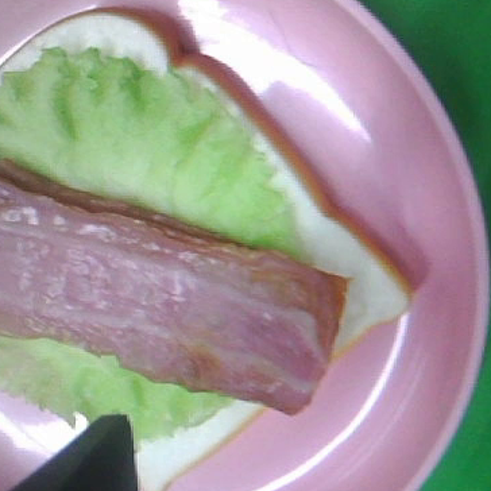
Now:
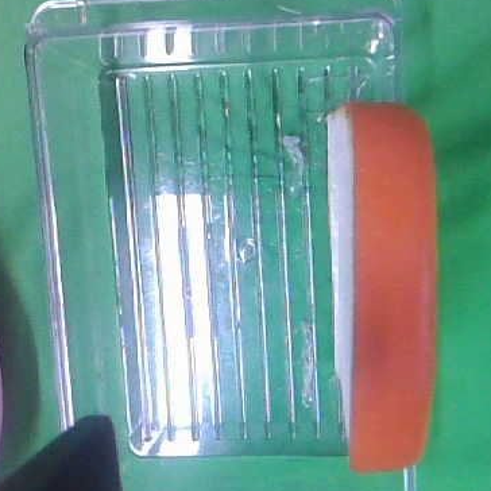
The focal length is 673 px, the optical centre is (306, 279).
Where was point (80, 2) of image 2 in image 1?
out of view
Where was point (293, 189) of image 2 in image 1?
out of view
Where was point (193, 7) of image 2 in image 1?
out of view
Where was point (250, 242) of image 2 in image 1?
out of view
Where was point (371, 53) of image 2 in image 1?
out of view
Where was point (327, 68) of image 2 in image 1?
out of view
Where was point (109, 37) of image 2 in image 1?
out of view
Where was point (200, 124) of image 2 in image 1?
out of view
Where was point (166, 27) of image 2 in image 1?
out of view
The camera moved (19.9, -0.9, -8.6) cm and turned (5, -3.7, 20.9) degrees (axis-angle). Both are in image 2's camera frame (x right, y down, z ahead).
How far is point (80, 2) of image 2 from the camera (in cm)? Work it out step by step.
Same point in image 1: out of view, so can't triangulate
Estimated depth ~ 25.6 cm
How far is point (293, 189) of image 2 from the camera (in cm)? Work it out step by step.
Same point in image 1: out of view, so can't triangulate
Estimated depth ~ 29.0 cm
